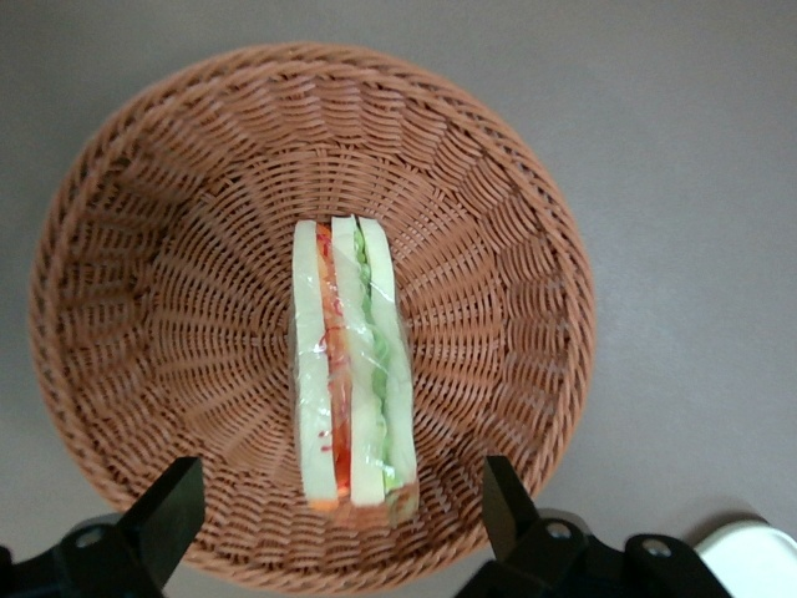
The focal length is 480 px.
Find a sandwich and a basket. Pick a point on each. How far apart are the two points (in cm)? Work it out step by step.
Sandwich: pixel (350, 375), depth ~ 20.9 cm
Basket: pixel (151, 287), depth ~ 28.9 cm
Difference in the image plane ~ 13.5 cm
Depth difference = 28.9 - 20.9 = 8.0 cm
Total distance = sqrt(difference in the image plane**2 + depth difference**2) = sqrt(13.5**2 + 8.0**2) = 15.7 cm
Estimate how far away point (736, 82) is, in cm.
27.1
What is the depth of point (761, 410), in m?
0.31
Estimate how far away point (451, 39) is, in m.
0.27
